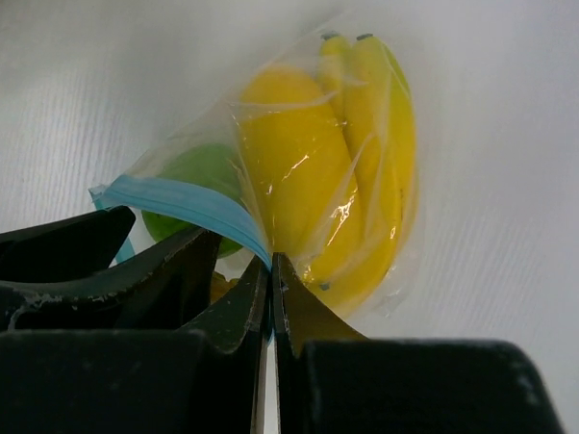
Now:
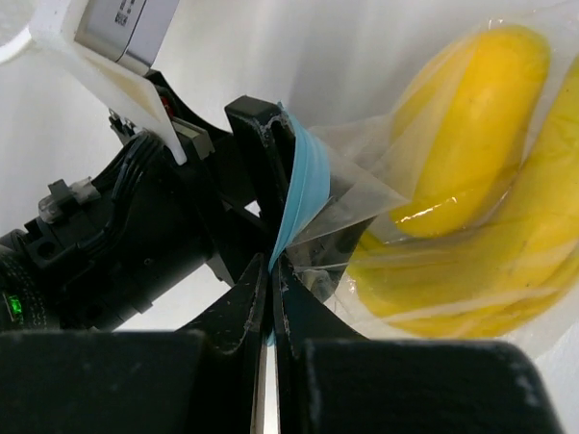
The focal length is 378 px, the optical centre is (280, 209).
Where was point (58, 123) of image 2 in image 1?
out of view
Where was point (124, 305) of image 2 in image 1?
moved
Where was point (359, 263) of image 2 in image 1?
hidden
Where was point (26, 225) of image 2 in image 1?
moved
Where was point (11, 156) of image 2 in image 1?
out of view
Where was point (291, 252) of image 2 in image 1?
moved
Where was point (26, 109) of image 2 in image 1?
out of view
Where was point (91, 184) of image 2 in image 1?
moved
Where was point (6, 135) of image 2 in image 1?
out of view
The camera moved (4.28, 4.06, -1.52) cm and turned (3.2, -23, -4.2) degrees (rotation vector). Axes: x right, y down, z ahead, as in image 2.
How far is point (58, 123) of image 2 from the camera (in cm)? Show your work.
In image 1: out of view, so can't triangulate
Depth by eye ≈ 35.4 cm
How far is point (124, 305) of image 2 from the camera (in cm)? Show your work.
In image 1: it moved, so can't triangulate
Depth by eye ≈ 14.8 cm
